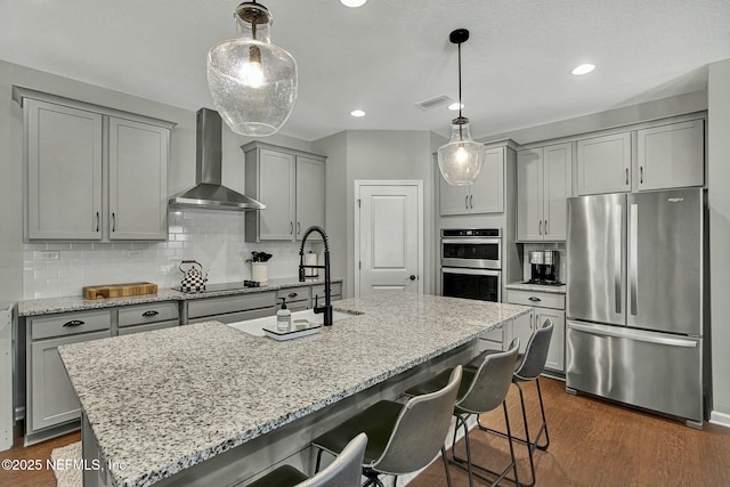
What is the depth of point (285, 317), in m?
1.770
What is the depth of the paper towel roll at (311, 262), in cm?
469.9
